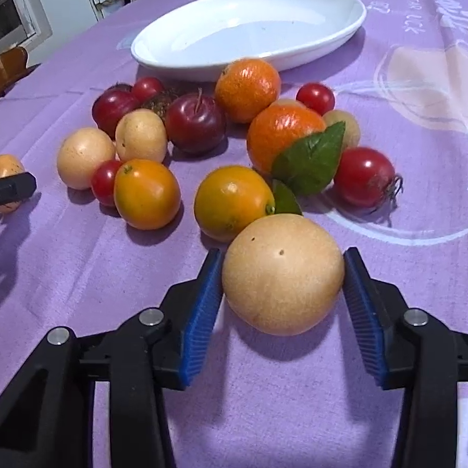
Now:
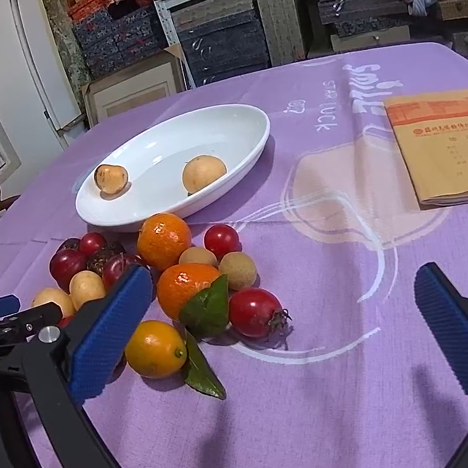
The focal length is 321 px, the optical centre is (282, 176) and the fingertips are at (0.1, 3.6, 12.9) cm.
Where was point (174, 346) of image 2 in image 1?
[265, 200]
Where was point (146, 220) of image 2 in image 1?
[231, 63]
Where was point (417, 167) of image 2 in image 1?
out of view
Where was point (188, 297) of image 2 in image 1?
[295, 139]
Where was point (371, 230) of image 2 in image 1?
out of view
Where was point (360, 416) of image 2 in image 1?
out of view
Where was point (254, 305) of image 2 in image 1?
[369, 165]
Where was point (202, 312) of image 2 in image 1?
[305, 161]
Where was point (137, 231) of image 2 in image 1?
[211, 77]
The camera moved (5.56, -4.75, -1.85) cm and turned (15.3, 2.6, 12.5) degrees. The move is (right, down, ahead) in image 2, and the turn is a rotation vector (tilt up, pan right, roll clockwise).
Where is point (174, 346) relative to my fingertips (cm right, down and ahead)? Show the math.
In image 1: (265, 200)
Lens distortion: too large to triangulate
Depth ≈ 15.8 cm
Right of the camera ≈ -6.2 cm
Down from the camera ≈ 9.8 cm
From the fingertips = (right, down, depth) − fingertips = (-6.2, 9.8, 15.8) − (0.1, 3.6, 12.9) = (-6.3, 6.2, 2.9) cm
Would the fingertips close on that exact spot? no
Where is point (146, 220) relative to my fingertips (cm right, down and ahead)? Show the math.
In image 1: (231, 63)
Lens distortion: too large to triangulate
Depth ≈ 24.7 cm
Right of the camera ≈ -11.3 cm
Down from the camera ≈ 3.6 cm
From the fingertips = (right, down, depth) − fingertips = (-11.3, 3.6, 24.7) − (0.1, 3.6, 12.9) = (-11.4, 0.0, 11.8) cm
Would the fingertips close on that exact spot? no
